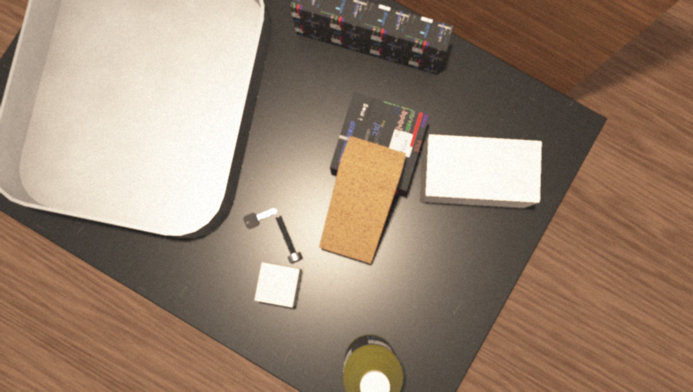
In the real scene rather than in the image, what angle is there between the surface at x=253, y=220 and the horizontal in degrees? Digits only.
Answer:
1
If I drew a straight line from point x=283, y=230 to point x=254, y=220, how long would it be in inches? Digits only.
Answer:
1.8
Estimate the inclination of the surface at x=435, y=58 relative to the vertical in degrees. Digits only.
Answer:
0
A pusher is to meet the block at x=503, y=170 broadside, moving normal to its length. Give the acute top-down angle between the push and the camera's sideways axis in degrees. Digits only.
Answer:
82
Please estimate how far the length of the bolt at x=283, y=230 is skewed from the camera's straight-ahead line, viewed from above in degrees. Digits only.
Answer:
18
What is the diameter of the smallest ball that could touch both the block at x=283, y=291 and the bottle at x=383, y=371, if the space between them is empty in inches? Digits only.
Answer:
3.5
